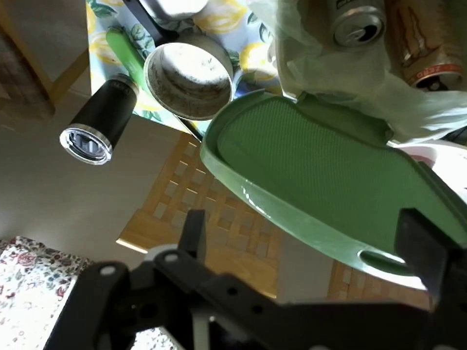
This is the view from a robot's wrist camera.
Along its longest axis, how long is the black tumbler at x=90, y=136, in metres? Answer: 0.187 metres
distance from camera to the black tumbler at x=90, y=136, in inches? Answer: 24.9 inches
